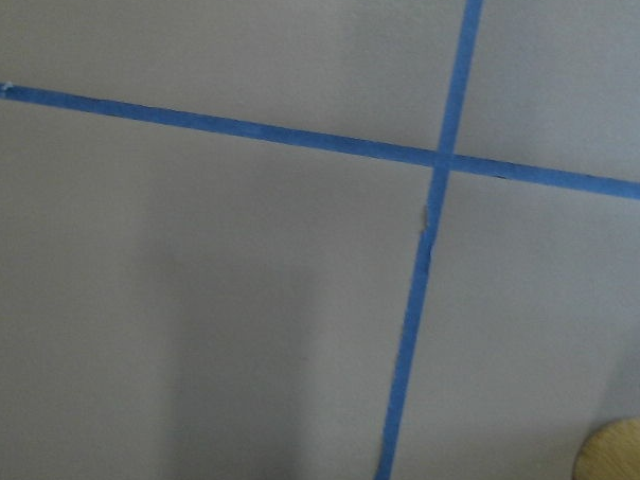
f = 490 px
Pixel (386, 111) — depth? In inches, please. Return JSON.
=> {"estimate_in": 12.4}
I want to know how far pixel (410, 418) is from the camera. In inches, please. Return JSON.
=> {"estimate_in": 12.5}
How long would a straight line from pixel (555, 167) to pixel (468, 366) be? In inches, please. Return JSON.
=> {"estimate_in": 5.5}
Depth of pixel (208, 395) from the viewer? In inches, please. Return JSON.
=> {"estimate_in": 12.6}
What's the straight distance from pixel (389, 388) over to pixel (410, 418)? In inches, please. Return JSON.
=> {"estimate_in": 0.9}
